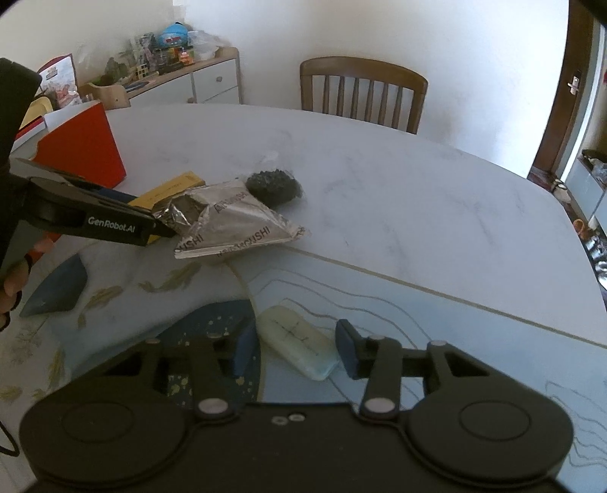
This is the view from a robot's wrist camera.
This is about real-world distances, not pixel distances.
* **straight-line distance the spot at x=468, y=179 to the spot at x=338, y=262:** 8.7 inches
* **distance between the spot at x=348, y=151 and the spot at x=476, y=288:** 8.5 inches
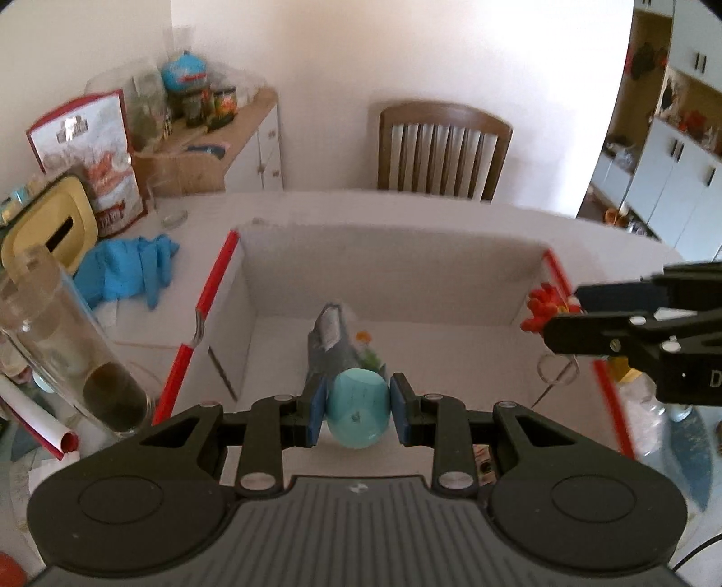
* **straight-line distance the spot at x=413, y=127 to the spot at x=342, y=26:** 15.7 inches
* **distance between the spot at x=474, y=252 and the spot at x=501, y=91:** 39.1 inches
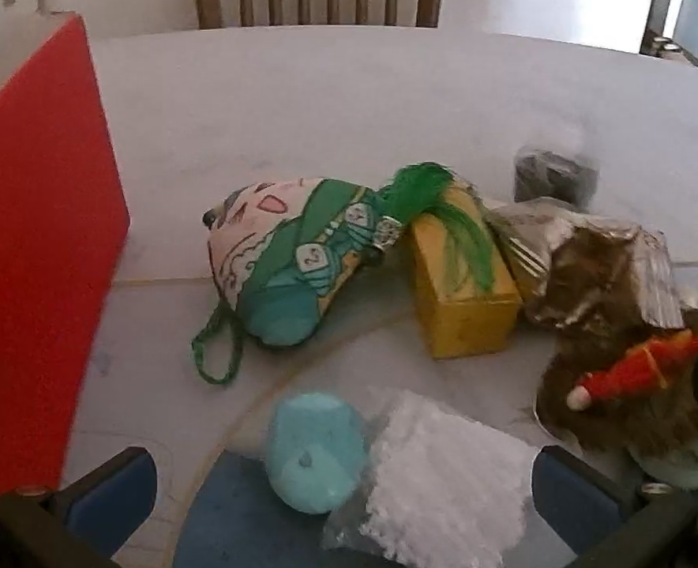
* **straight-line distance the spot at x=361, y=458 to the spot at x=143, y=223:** 6.5 inches
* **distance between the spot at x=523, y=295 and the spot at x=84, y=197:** 6.5 inches
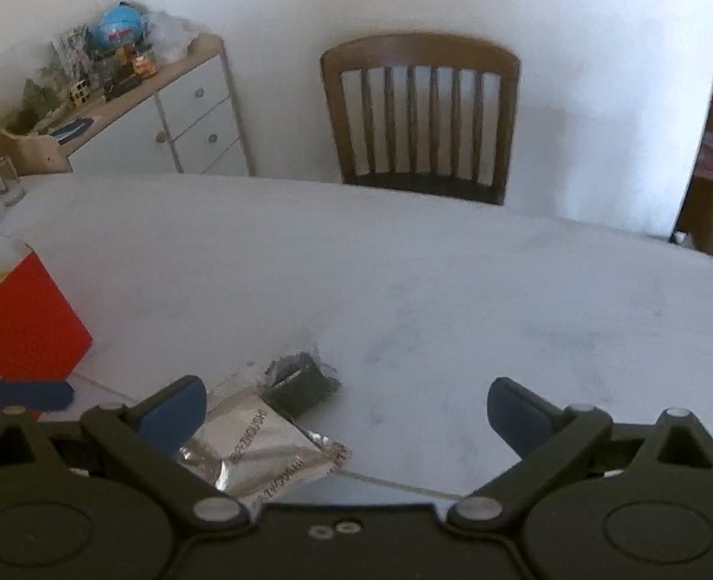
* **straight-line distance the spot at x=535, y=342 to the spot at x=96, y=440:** 11.3 inches
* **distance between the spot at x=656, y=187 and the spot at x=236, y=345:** 44.8 inches
